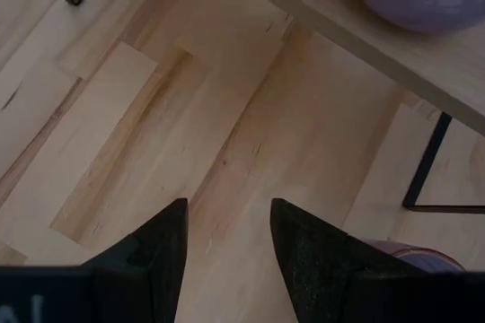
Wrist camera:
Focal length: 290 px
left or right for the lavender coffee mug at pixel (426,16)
I'd say right.
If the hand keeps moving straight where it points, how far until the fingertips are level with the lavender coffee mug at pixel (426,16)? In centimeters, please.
It's 4.6 cm.
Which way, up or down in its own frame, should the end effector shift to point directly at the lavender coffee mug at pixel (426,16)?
Go up.
